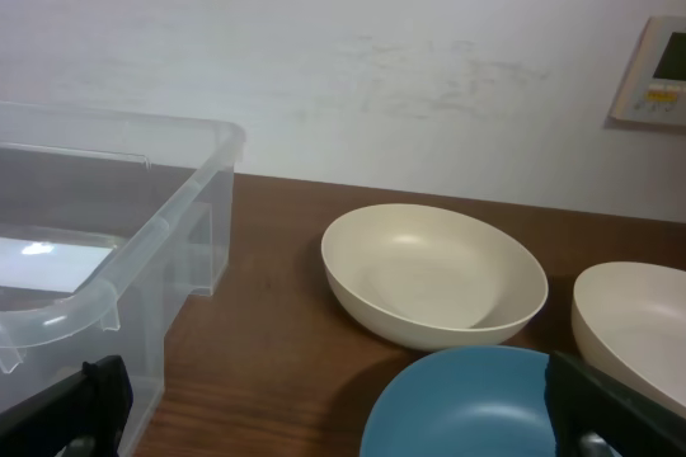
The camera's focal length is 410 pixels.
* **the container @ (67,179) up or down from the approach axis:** Down.
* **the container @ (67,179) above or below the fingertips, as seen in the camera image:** Above.
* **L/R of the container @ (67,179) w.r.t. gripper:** Left.
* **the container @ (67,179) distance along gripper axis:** 32.1 centimeters.
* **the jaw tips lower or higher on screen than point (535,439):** Higher.
